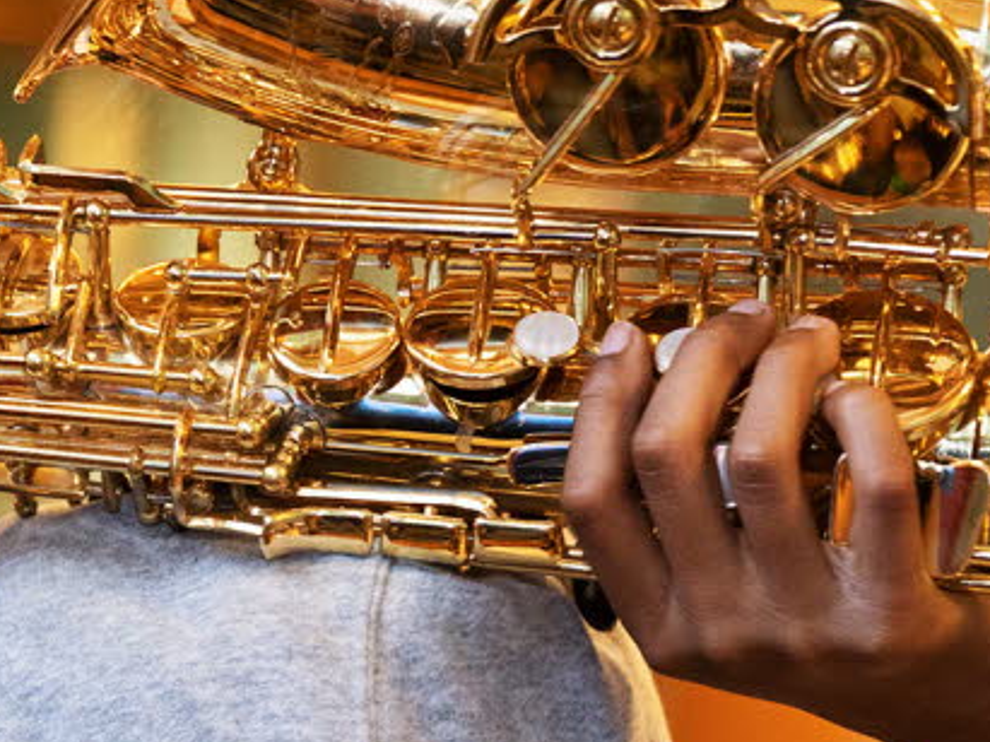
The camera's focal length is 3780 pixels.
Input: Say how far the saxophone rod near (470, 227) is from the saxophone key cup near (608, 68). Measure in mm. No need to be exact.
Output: 73
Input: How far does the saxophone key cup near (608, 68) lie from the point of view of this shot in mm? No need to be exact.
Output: 969
